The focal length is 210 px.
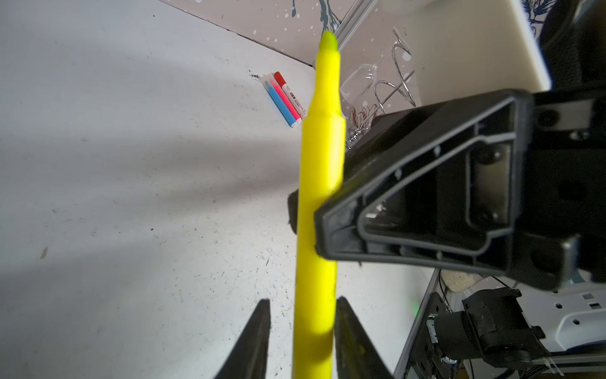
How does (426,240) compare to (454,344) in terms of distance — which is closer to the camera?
(426,240)

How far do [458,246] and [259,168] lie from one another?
294 millimetres

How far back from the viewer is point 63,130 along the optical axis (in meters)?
0.204

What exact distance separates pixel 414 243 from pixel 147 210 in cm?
23.8

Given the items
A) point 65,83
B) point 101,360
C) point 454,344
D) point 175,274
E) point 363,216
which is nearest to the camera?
point 363,216

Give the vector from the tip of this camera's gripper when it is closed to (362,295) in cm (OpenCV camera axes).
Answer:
(9.7, 11.3, 24.4)

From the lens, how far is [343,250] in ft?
0.230

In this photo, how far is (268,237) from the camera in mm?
285

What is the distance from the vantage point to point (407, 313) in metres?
0.386

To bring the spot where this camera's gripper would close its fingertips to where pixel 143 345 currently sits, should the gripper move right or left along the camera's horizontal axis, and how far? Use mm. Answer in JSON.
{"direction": "left", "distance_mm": 122}

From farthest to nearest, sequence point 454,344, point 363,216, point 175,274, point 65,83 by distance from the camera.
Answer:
1. point 454,344
2. point 65,83
3. point 175,274
4. point 363,216

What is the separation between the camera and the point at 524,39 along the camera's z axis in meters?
0.083

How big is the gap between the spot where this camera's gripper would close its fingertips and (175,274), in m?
0.162

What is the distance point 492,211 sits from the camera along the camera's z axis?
8.2 centimetres

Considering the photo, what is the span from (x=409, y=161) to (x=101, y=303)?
22.9 cm

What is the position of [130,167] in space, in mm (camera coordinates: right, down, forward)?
(-180, -17, 224)

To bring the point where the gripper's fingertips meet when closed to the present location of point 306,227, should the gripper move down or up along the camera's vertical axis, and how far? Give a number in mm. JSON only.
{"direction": "up", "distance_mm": 37}

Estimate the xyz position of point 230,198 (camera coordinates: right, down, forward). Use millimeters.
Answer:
(-94, 17, 280)

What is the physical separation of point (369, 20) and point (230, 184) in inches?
27.89

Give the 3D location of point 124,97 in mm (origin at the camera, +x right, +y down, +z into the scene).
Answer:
(-217, -100, 261)

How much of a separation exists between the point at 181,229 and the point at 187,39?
13.91 inches

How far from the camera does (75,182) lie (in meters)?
0.190

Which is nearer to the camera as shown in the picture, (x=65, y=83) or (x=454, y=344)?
(x=65, y=83)

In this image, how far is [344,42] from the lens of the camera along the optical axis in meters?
0.746

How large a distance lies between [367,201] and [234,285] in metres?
0.207

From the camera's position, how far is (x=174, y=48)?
1.190 feet

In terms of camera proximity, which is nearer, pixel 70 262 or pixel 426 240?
pixel 426 240
